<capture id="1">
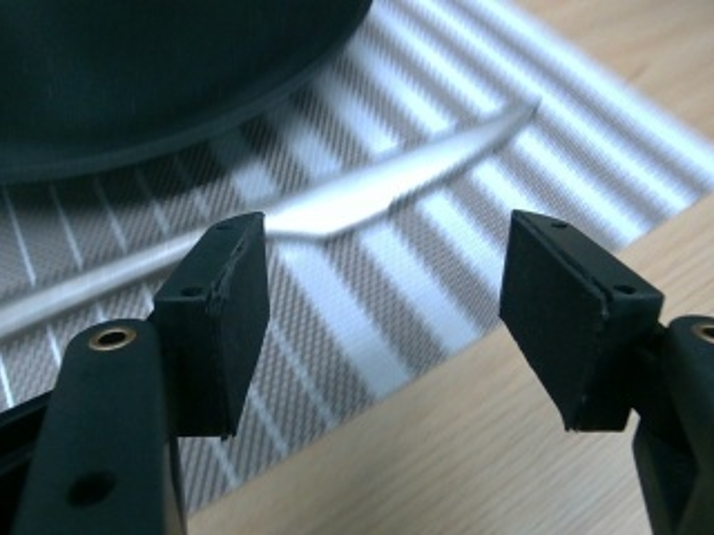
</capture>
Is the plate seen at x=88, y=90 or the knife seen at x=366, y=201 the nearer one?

the knife

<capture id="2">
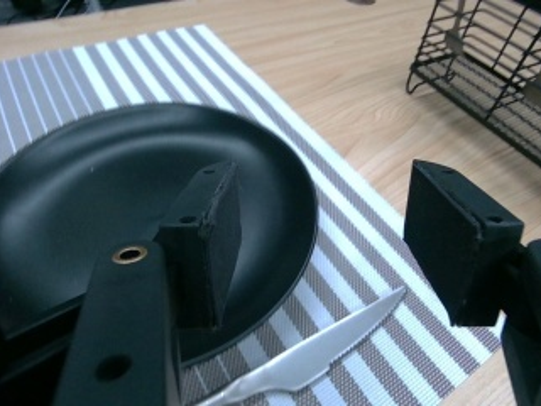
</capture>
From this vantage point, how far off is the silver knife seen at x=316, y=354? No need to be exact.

around 203mm

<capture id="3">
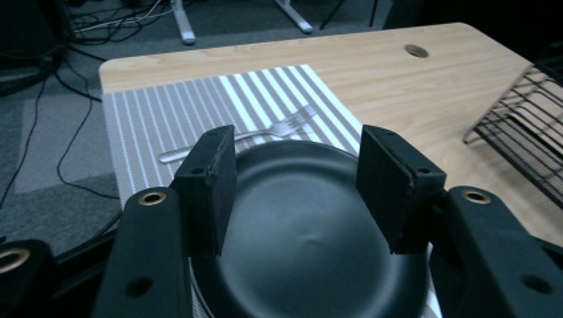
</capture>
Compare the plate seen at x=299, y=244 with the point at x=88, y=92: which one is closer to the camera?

the plate seen at x=299, y=244

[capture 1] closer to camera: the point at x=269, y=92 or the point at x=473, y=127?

the point at x=269, y=92

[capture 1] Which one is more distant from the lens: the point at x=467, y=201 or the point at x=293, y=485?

the point at x=467, y=201

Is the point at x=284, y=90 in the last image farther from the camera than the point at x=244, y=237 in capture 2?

yep

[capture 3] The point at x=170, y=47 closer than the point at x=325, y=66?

nope

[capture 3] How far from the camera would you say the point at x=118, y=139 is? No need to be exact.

around 319mm

